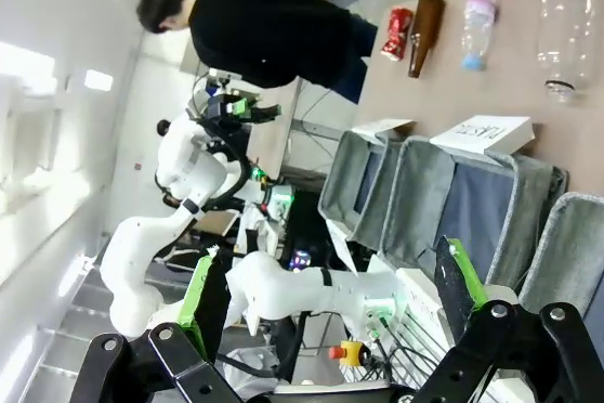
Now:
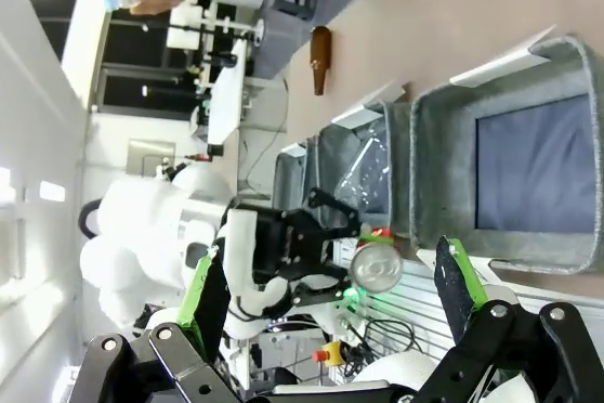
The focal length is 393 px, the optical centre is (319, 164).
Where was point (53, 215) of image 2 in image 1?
[95, 104]
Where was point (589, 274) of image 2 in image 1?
out of view
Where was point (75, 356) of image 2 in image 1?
[91, 247]
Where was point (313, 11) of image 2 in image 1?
out of view
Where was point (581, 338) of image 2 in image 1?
on the gripper
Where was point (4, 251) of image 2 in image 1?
[36, 142]
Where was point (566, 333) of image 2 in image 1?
on the gripper
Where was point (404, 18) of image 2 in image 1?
[556, 33]
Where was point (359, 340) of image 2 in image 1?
[383, 356]
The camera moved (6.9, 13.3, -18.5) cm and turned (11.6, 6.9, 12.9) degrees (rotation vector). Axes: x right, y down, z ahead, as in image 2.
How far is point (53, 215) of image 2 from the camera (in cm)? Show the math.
Match in image 1: (95, 104)
Lens distortion: too large to triangulate
Estimated depth ≈ 375.6 cm
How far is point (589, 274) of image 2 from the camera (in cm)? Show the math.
Match in image 1: out of view, so can't triangulate
Estimated depth ≈ 34.5 cm
